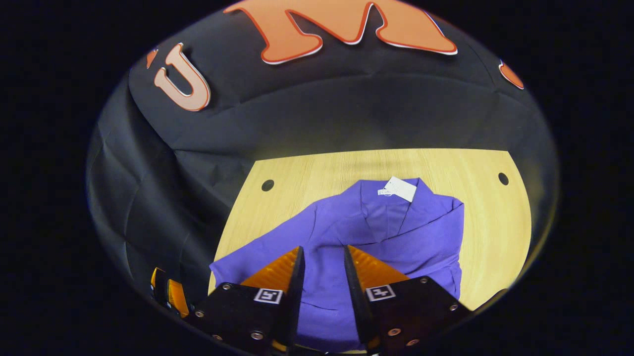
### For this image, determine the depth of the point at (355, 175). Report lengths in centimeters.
47.6 cm

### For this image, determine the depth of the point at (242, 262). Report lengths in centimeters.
38.4 cm

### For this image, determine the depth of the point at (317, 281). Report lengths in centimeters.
30.6 cm

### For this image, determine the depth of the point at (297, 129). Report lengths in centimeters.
42.9 cm

